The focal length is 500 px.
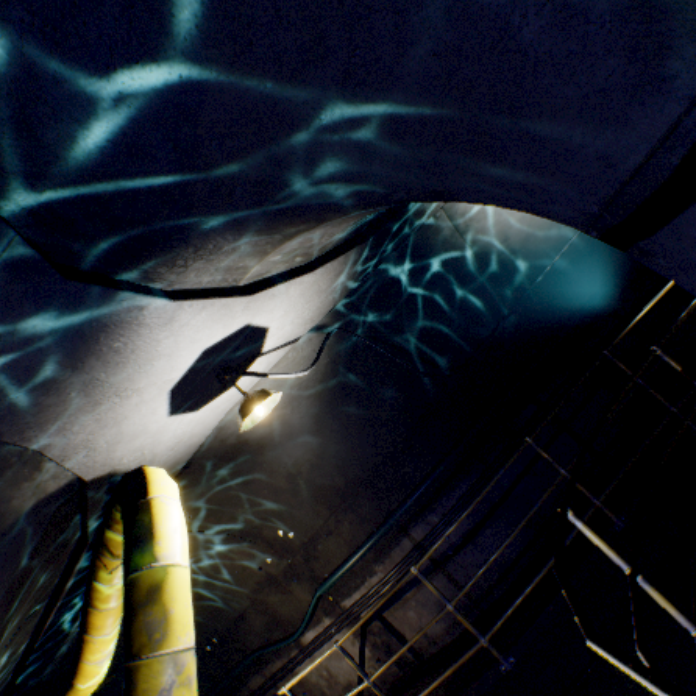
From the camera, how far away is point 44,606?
5.75m

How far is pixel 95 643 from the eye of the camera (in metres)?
5.76

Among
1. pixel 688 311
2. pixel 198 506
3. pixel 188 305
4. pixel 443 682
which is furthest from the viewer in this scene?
pixel 198 506

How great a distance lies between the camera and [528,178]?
2051mm

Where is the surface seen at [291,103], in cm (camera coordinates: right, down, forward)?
(-21, -91, 186)

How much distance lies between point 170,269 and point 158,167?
91 cm

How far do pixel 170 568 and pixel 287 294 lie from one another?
223cm

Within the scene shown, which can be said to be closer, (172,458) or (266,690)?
(172,458)

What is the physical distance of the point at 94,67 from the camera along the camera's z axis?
1598mm

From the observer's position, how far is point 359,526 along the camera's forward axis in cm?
681

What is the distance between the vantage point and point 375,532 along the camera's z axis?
6.66 m

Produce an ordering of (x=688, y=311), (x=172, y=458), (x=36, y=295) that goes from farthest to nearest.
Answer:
(x=172, y=458) → (x=688, y=311) → (x=36, y=295)

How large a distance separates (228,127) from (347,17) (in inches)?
24.9

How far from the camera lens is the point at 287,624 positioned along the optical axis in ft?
26.2

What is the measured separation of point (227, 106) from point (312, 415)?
4825mm

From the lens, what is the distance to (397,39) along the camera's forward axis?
1606 mm

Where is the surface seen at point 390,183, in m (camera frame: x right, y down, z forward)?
(0.21, -0.80, 2.42)

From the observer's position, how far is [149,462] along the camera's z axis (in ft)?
15.3

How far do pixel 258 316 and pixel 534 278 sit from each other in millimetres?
4622

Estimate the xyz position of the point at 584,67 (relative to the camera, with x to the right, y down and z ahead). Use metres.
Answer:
(0.74, -0.87, 1.53)

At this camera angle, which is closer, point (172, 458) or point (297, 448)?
point (172, 458)

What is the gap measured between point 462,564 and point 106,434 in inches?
190

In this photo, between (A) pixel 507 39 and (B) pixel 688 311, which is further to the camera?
(B) pixel 688 311
